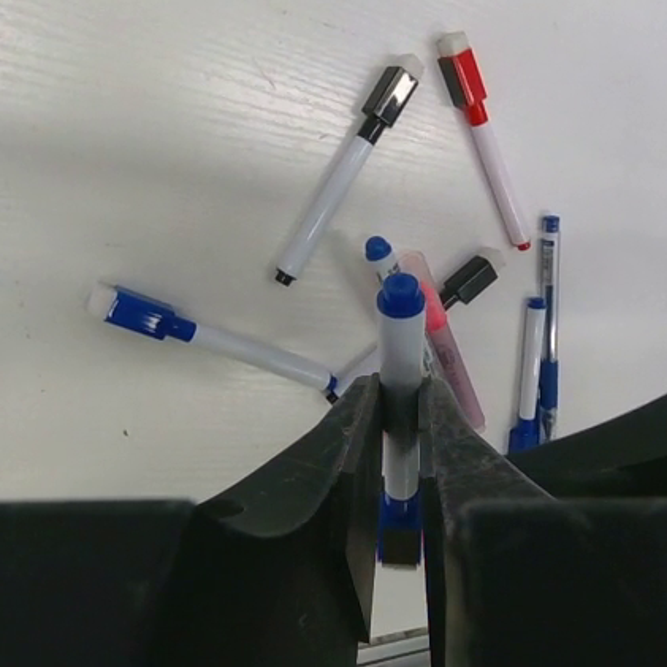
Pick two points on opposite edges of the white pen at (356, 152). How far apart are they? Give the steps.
True span ≈ 11.3 cm
Edges: (279, 282), (413, 56)
Span in pixels = √((413 − 279)² + (282 − 56)²) = 263 px
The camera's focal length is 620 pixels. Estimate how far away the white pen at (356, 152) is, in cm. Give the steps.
Depth = focal length × true span ÷ span in pixels = 620 × 11.3 ÷ 263 = 26.6 cm
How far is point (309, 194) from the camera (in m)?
0.27
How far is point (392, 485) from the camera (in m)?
0.17
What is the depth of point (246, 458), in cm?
28.8
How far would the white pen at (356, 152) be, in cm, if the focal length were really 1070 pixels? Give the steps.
Depth = focal length × true span ÷ span in pixels = 1070 × 11.3 ÷ 263 = 46.0 cm
